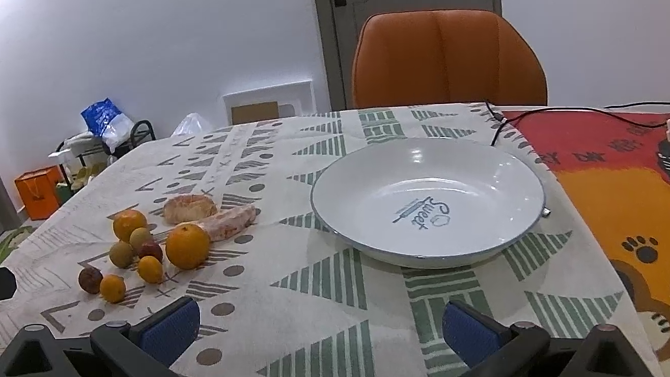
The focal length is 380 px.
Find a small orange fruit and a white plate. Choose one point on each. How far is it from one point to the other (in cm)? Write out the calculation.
Small orange fruit: pixel (187, 240), depth ≈ 32.0 cm
White plate: pixel (428, 203), depth ≈ 35.2 cm
Offset across the image ≈ 22.2 cm
Depth offset = 35.2 - 32.0 = 3.2 cm
Distance = sqrt(offset across the image^2 + depth offset^2) = sqrt(22.2^2 + 3.2^2) = 22.4 cm
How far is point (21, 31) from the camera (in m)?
1.640
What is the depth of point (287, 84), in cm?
176.7
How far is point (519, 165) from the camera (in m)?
0.323
